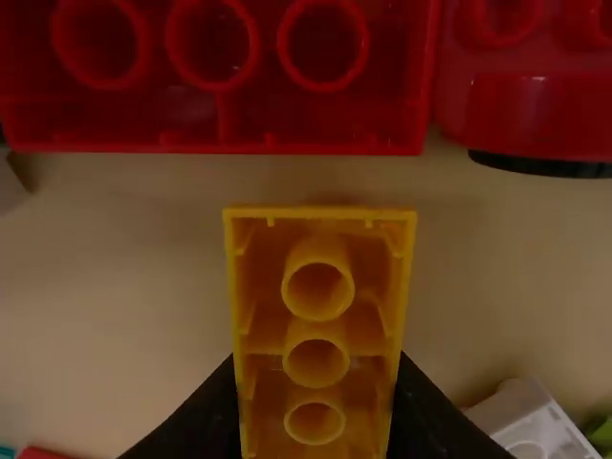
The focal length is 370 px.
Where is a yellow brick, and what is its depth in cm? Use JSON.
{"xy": [372, 335], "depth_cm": 7.4}
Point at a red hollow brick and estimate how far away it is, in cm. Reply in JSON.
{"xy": [220, 106], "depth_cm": 5.7}
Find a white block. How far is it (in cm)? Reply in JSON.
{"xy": [536, 426], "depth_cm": 9.7}
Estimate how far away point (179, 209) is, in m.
0.089
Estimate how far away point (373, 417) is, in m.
0.079
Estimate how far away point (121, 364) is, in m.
0.105
